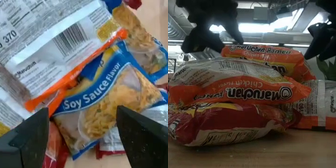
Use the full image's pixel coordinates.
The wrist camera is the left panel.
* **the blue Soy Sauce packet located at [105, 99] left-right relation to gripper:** right
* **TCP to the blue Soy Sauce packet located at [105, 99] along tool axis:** 67 mm
